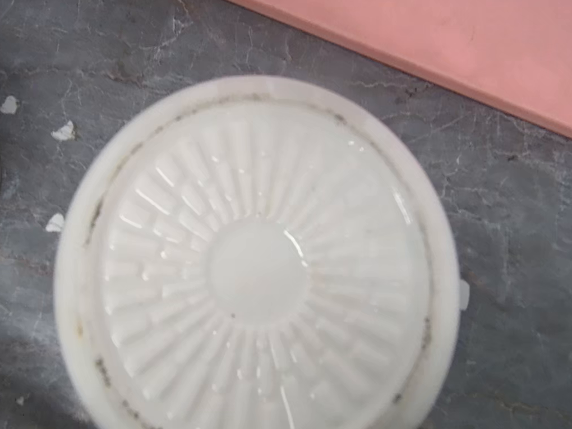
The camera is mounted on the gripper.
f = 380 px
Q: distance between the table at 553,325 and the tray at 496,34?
Straight line: 12.9 cm.
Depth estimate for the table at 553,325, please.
The table at 553,325 sits about 17.9 cm away.
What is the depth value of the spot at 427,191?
It's about 9.0 cm away.
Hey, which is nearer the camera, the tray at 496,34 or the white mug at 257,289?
The white mug sits closer.
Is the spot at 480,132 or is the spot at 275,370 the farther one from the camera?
That's the spot at 480,132.
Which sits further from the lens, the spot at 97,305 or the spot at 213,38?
The spot at 213,38 is deeper.
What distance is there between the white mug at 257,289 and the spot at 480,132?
About 15.7 cm apart.
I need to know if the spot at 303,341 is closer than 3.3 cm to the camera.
no
